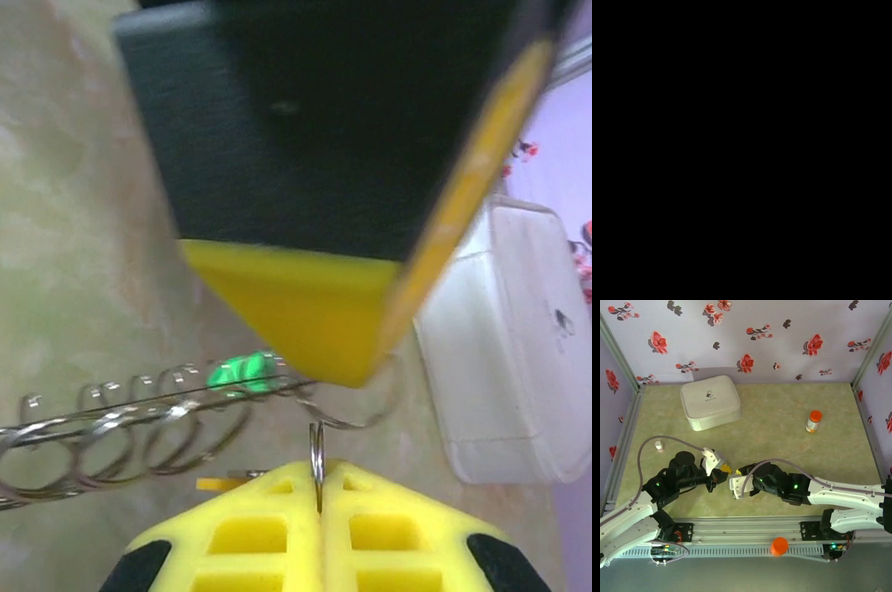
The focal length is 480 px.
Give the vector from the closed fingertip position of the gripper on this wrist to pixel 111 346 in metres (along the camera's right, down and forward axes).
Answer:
(-0.098, -0.011, 0.153)

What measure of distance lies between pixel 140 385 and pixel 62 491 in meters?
0.060

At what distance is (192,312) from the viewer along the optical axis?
0.284m

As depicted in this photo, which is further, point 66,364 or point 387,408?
point 387,408

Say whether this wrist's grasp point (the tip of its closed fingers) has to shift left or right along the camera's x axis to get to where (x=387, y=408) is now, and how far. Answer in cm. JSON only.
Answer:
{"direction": "right", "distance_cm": 7.1}

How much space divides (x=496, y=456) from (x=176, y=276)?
0.998 ft

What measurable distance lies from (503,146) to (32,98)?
0.253m

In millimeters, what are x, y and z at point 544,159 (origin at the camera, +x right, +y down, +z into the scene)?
(379, -208, 717)

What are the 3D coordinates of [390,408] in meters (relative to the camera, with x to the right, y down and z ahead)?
(0.078, 0.093, 0.393)

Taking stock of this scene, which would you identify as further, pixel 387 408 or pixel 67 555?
pixel 387 408

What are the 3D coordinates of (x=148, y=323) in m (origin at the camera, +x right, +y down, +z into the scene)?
(-0.080, 0.015, 0.264)

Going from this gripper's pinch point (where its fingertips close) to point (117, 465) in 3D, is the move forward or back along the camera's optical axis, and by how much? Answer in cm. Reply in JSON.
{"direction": "forward", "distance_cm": 13.5}

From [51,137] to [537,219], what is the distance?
0.445 metres

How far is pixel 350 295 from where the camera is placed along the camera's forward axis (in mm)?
63

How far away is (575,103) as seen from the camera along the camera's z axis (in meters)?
0.701

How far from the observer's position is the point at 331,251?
6.2 cm

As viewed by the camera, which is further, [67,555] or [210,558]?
[67,555]

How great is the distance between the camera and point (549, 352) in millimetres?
423

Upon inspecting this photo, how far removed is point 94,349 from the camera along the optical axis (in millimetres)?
239

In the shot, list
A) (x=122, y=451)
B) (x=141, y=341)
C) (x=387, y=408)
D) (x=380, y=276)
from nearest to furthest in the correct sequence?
(x=380, y=276)
(x=122, y=451)
(x=141, y=341)
(x=387, y=408)

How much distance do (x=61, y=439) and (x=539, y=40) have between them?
225 millimetres

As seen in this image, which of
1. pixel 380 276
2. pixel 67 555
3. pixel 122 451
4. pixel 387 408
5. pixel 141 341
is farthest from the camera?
pixel 387 408

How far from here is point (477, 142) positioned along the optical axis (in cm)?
5.9

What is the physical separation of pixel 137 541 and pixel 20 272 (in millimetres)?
197

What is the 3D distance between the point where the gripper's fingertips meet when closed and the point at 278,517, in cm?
2.3

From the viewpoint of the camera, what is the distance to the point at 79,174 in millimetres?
257

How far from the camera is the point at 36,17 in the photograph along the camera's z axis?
0.858ft
